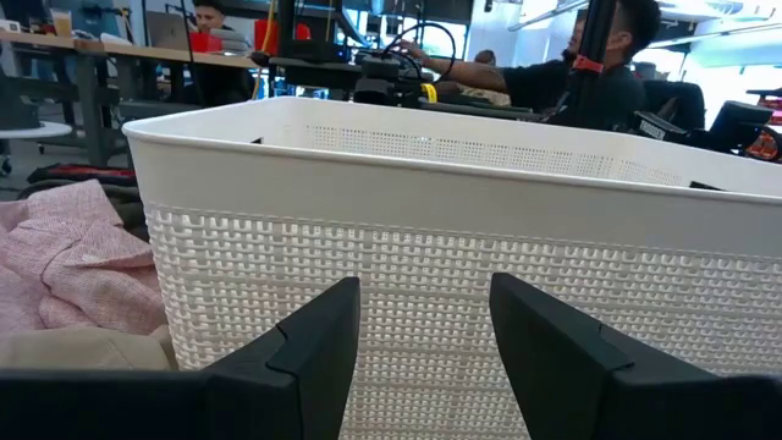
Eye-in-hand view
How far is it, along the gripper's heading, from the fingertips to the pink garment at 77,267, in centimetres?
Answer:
10.2
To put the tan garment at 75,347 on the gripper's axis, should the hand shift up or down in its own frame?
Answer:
down
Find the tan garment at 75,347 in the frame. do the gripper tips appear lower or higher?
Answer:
higher
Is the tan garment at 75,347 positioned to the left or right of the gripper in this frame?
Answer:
left
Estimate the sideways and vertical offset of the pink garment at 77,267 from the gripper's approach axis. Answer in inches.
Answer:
left: 7.5, down: 1.7
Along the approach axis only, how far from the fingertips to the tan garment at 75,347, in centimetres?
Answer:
3.8
